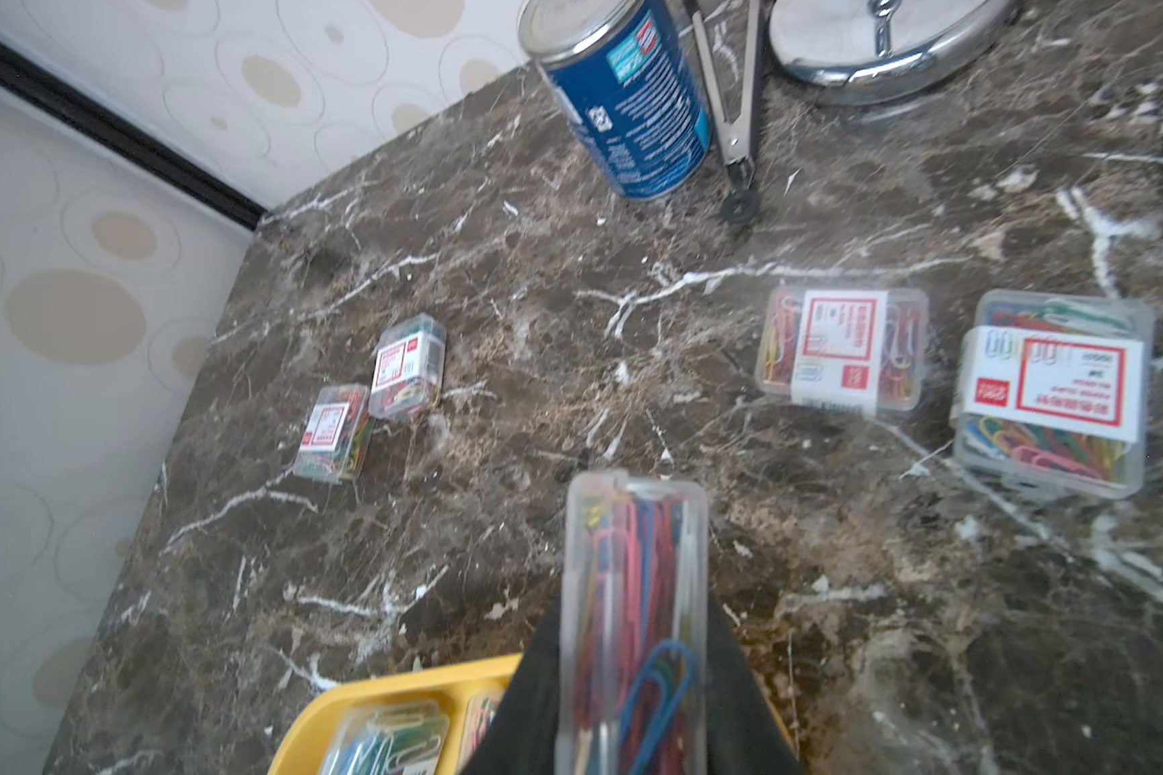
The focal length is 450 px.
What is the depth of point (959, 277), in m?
0.22
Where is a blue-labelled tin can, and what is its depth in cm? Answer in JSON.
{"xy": [597, 31], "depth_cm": 23.2}
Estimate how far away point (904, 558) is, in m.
0.19
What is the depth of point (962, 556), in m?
0.18
